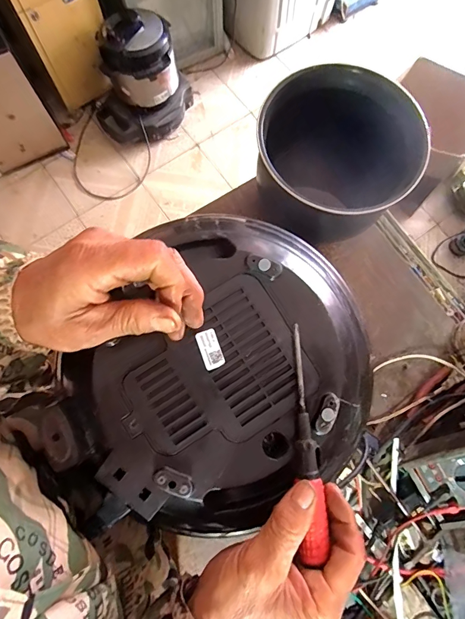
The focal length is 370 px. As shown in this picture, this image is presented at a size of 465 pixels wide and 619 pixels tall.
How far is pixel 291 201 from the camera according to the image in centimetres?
59.5

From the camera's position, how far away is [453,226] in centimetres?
161.1

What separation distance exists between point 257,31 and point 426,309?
161.7cm

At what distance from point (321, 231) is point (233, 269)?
0.35 m

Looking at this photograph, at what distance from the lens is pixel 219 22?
1629 mm

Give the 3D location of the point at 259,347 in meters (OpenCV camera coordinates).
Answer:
(0.022, 0.031, 0.300)

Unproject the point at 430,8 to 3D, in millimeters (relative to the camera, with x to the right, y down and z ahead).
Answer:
(1028, -1565, 1939)

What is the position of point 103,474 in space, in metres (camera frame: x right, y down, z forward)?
(-0.097, 0.124, 0.281)

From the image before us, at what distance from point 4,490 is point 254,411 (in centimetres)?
18.0

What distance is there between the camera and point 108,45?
130.8 cm

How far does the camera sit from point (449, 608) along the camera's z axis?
0.51m

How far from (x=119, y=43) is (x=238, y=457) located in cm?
151.1

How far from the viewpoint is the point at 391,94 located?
55.2 cm

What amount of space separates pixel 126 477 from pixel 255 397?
11.4cm

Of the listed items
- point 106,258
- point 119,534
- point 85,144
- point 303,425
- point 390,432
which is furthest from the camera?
point 85,144

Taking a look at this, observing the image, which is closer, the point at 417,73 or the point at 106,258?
the point at 106,258

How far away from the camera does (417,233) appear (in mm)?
1633

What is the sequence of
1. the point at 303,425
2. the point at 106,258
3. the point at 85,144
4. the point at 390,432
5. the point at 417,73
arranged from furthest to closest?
1. the point at 85,144
2. the point at 417,73
3. the point at 390,432
4. the point at 303,425
5. the point at 106,258

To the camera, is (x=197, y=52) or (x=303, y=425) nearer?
(x=303, y=425)

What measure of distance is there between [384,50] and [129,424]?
246.8 cm

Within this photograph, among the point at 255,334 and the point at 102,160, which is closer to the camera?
the point at 255,334

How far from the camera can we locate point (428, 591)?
525 mm

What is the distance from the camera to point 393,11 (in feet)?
6.39
